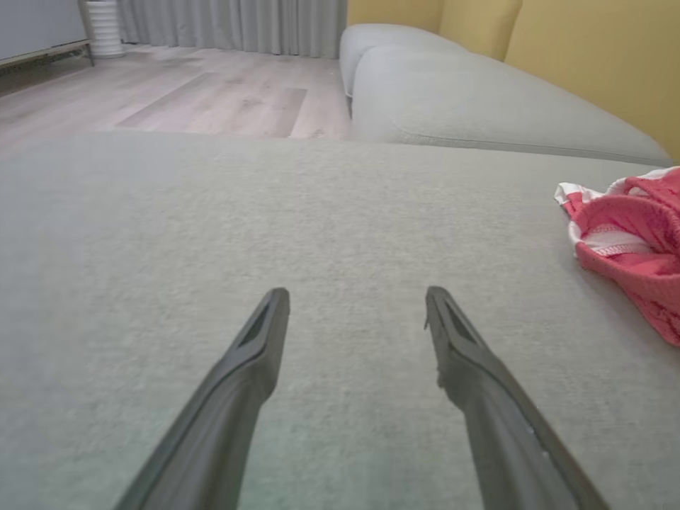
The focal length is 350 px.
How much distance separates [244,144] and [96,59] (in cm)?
306.2

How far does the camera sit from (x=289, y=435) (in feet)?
0.42

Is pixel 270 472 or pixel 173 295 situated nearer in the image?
pixel 270 472

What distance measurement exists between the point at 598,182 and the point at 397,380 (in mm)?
301

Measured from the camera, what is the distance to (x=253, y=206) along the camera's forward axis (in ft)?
0.80

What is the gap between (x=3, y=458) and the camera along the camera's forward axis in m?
0.12

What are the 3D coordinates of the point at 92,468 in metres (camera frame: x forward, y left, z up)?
(0.117, 0.086, -0.074)

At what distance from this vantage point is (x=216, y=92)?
2.00 m

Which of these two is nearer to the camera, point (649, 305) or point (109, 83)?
point (649, 305)

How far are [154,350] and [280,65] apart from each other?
121.52 inches

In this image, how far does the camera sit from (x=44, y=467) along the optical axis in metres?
0.12

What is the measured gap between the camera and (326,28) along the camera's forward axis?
3.12m

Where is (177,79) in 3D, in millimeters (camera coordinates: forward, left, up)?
(2209, 1003, 1085)

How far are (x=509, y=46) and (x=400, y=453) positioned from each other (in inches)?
67.43

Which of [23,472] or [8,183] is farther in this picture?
[8,183]

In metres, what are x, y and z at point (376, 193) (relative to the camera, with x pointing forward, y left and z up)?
(0.268, -0.028, 0.047)

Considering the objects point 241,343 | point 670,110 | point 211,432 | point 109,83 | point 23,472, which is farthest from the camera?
point 109,83

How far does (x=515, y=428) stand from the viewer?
0.06 metres

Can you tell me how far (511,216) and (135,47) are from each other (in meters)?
3.87

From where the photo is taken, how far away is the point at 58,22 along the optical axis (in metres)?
2.05

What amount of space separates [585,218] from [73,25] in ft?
9.88

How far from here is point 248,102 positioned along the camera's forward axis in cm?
188.9

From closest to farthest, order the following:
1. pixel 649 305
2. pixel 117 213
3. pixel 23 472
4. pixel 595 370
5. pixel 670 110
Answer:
pixel 23 472 < pixel 595 370 < pixel 649 305 < pixel 117 213 < pixel 670 110
